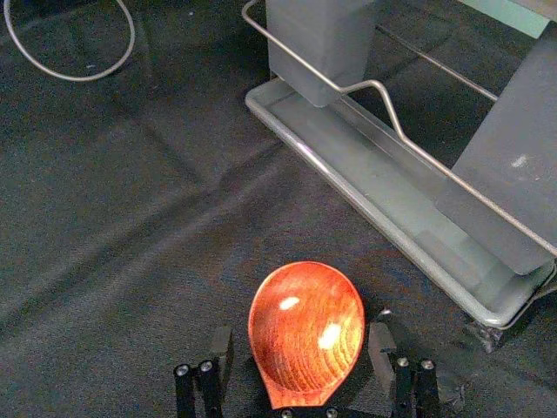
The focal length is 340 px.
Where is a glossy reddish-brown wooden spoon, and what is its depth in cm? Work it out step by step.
Pixel: (306, 324)
Edges: (250, 338), (364, 329)
Size in the image = √((364 - 250)² + (338 - 329)²) = 114 px
True size ≈ 6.0 cm
Distance from the camera = focal length × true size / size in the image = 340 × 6.0 / 114 = 17.9 cm
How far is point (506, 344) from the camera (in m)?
0.194
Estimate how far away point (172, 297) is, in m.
0.209
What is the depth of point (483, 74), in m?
0.314
